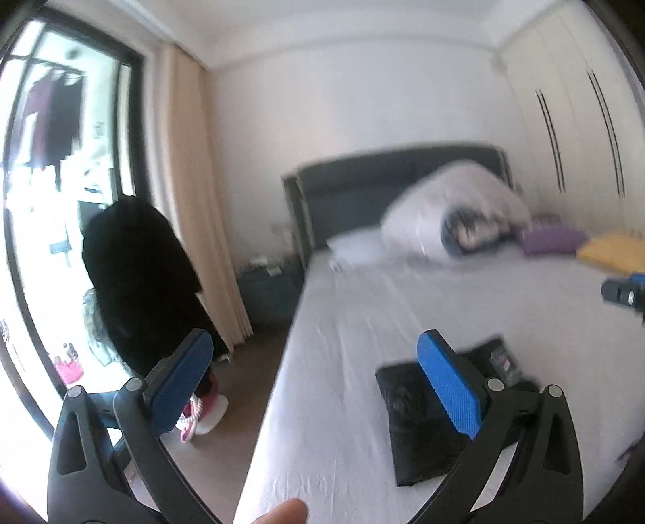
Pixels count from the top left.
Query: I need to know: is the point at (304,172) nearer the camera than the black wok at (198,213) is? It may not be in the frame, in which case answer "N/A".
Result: N/A
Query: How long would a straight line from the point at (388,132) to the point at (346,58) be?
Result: Approx. 0.89 metres
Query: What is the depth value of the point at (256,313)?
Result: Approx. 1.94 metres
